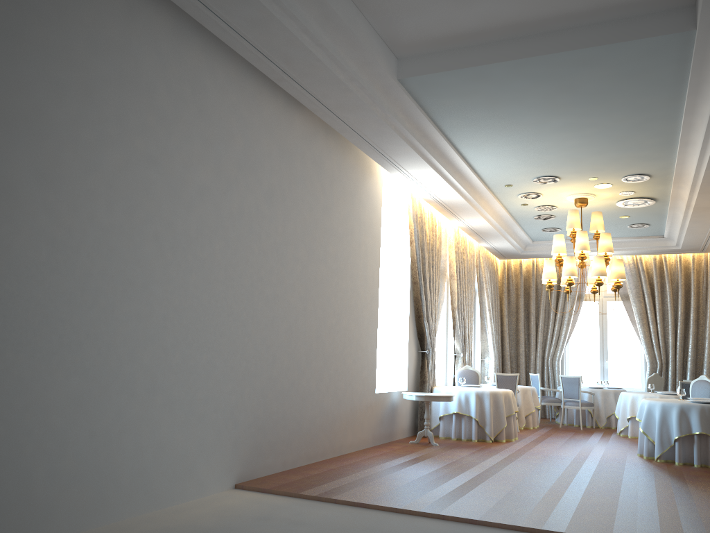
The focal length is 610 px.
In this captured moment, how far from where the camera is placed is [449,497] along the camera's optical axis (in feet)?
18.8

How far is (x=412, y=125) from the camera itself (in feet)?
25.8

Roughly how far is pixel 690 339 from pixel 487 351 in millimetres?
4624

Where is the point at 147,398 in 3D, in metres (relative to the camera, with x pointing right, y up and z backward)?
(-1.67, -1.06, -4.93)

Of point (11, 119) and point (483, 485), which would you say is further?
point (483, 485)

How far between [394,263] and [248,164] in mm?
4951

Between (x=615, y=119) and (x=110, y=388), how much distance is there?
6.50 m

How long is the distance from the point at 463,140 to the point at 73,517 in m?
6.53

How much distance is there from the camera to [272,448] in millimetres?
6564

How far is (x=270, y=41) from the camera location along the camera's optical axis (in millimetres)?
5594

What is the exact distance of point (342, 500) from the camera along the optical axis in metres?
5.47

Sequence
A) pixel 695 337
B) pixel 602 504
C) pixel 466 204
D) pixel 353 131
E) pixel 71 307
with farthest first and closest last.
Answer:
pixel 695 337
pixel 466 204
pixel 353 131
pixel 602 504
pixel 71 307

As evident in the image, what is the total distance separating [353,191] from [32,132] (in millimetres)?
5049

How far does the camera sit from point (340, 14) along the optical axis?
5.52m

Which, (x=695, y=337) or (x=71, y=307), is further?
(x=695, y=337)

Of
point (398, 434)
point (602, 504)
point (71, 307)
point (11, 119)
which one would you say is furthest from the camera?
point (398, 434)

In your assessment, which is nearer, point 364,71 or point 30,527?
point 30,527

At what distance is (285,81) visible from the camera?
251 inches

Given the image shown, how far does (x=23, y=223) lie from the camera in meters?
3.98

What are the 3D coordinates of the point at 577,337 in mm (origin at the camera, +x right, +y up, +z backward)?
(7888, -2523, -21826)

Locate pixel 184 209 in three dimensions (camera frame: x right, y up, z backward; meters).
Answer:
(-1.50, 0.50, -5.40)

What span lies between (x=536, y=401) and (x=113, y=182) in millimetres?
10470

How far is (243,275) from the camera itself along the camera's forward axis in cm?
617
